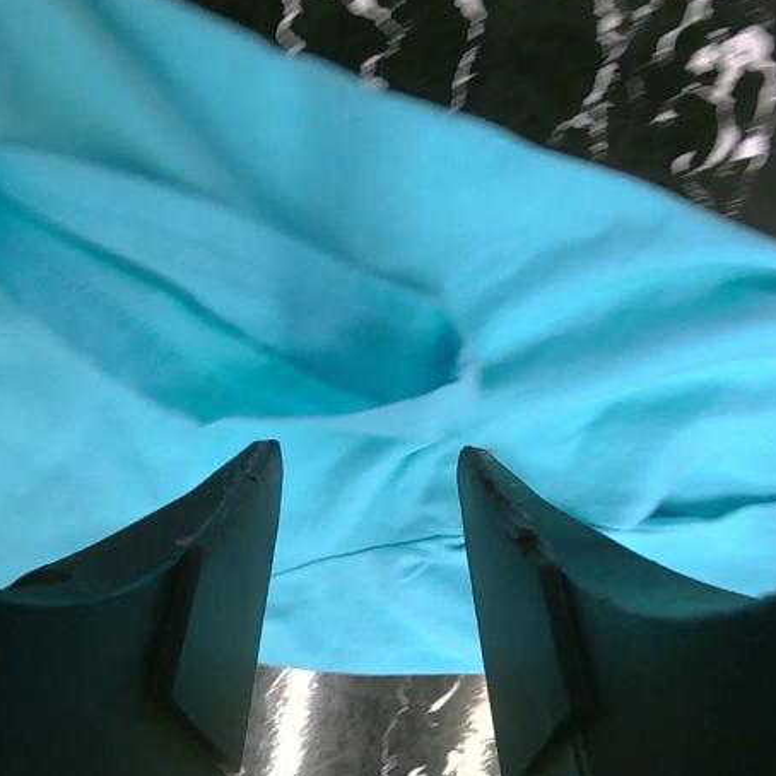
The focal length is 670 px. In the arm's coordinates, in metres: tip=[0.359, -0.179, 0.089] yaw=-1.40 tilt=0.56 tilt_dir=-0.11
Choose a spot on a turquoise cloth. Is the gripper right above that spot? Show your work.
Turquoise cloth: pixel (139, 245)
Going straight down, the gripper lands at: (335, 371)
Error right in the image ≈ -0.057 m
Error up in the image ≈ 0.040 m
Image right, in the arm's axes = (cos(yaw), sin(yaw)) = (cos(-1.40), sin(-1.40)) = (0.170, -0.985)
Image up, in the arm's axes = (-sin(yaw), cos(yaw)) = (0.985, 0.170)
Move = error right * image right + error up * image up = -0.057 * (0.170, -0.985) + 0.040 * (0.985, 0.170) = (0.030, 0.063) m
Target = tip + move = (0.359, -0.179) + (0.030, 0.063) = (0.389, -0.116) m
Length of the move = sqrt(0.030^2 + 0.063^2) = 0.070 m
Lined up (within 0.02 m)? 0.070 >= 0.02, so no
